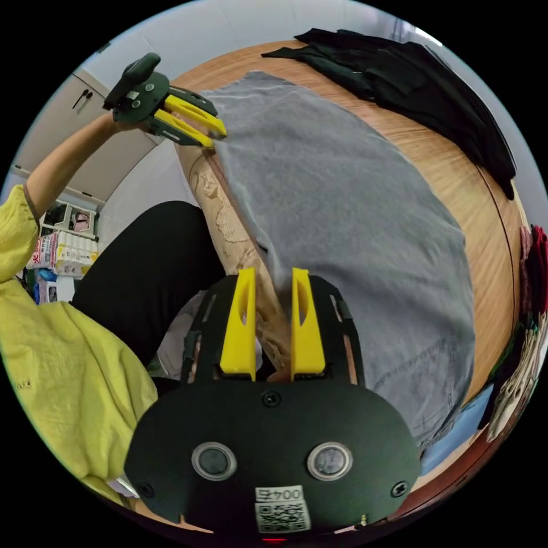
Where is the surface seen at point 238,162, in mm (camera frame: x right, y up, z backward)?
(-51, 170, -192)

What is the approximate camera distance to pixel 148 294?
21.1cm

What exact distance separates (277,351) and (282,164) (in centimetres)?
26.1

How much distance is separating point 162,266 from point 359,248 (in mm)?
289

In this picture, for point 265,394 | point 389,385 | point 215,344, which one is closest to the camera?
point 265,394

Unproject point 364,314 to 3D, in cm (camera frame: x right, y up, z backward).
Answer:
(11.4, -4.4, -17.6)

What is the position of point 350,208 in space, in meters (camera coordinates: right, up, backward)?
(0.100, 0.092, -0.180)

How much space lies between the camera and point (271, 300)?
7.44 inches

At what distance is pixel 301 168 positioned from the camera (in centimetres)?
18.7

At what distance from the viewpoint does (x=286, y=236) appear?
0.186 m

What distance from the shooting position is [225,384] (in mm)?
48

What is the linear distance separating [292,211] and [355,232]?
8.4 cm

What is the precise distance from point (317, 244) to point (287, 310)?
8.7 centimetres

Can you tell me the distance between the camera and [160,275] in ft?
0.717

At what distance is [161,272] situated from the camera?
219mm

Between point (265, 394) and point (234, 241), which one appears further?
point (234, 241)

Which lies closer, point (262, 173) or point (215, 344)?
point (215, 344)

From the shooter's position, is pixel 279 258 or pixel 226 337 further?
pixel 279 258

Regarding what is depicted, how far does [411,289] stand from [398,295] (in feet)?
0.079

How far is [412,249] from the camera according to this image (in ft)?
0.545

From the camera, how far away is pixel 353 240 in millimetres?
180

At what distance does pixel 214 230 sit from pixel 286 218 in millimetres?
107

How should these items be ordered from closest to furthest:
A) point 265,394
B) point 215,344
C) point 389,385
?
point 265,394 → point 215,344 → point 389,385
